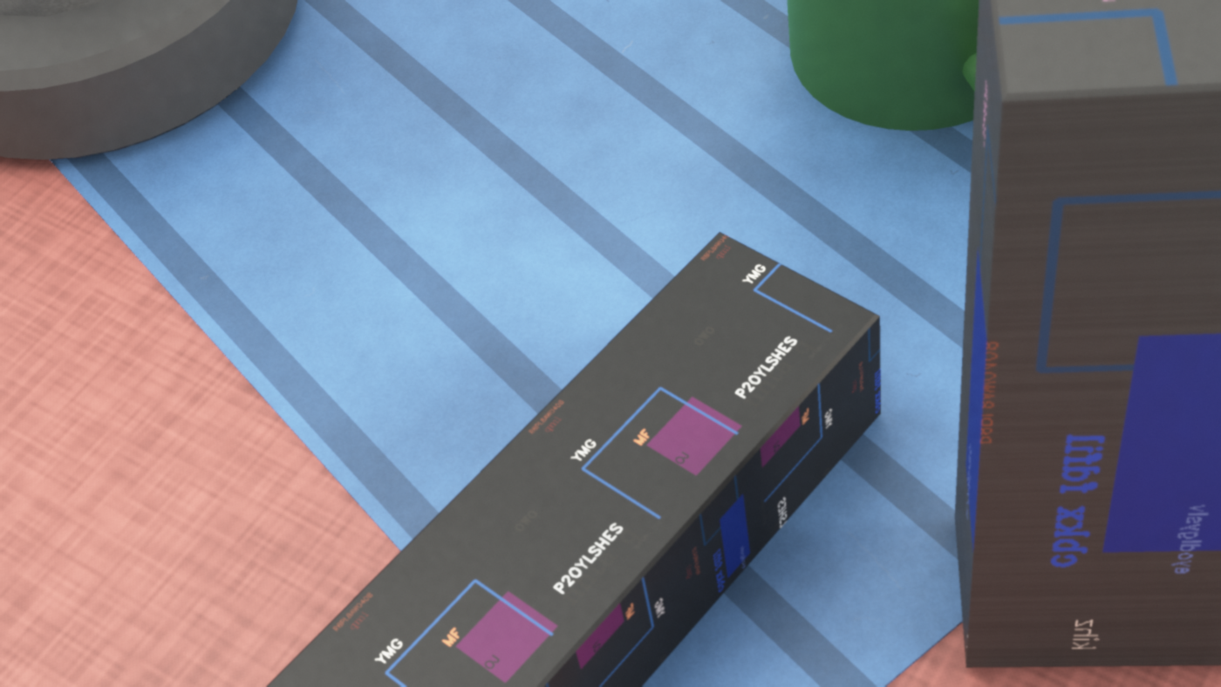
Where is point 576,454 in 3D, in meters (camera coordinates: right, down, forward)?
(-0.007, 0.024, 0.383)

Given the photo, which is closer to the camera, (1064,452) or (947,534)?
(1064,452)

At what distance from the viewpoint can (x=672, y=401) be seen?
38.9cm

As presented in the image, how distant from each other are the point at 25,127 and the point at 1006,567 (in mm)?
307

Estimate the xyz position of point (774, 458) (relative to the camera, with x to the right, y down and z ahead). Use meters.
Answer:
(0.036, 0.025, 0.388)

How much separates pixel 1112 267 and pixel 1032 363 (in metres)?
0.026

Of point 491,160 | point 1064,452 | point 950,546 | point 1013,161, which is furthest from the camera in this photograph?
point 491,160

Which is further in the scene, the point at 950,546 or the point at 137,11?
the point at 137,11

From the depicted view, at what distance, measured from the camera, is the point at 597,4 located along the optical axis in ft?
1.751

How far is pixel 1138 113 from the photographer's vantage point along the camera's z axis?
25.4 centimetres

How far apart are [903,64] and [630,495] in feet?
0.516

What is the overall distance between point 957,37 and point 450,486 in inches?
6.83

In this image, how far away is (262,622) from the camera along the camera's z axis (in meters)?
0.413

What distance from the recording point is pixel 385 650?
14.13 inches

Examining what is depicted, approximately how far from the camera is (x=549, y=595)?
0.362 m

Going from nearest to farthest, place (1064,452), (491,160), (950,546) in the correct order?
(1064,452), (950,546), (491,160)

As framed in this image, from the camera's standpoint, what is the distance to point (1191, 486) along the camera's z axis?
1.065ft

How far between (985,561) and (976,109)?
9.5 centimetres

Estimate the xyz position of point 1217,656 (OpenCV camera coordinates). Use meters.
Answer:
(0.127, 0.065, 0.372)

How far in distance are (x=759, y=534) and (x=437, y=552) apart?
0.075 meters

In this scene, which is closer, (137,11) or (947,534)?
(947,534)

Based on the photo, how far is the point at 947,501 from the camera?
1.344 feet

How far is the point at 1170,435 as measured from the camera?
31.3cm
